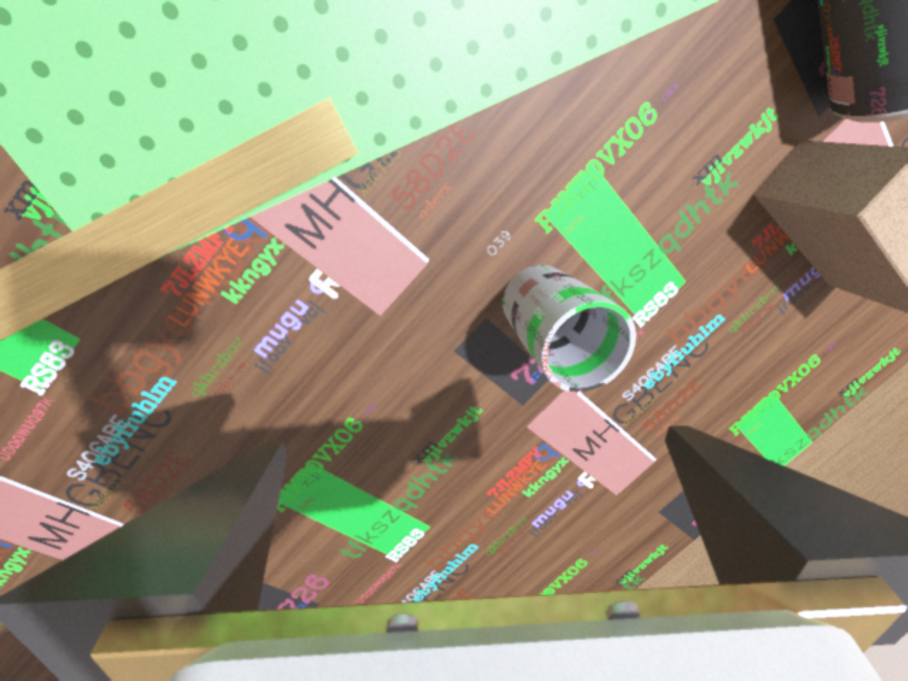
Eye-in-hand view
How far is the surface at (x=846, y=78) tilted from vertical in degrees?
7
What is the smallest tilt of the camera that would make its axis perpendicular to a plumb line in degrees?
61
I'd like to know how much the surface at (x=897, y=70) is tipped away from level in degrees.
62
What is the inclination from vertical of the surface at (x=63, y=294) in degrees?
90
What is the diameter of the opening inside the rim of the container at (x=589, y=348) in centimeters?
3.2
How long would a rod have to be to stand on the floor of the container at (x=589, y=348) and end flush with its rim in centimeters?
4.2
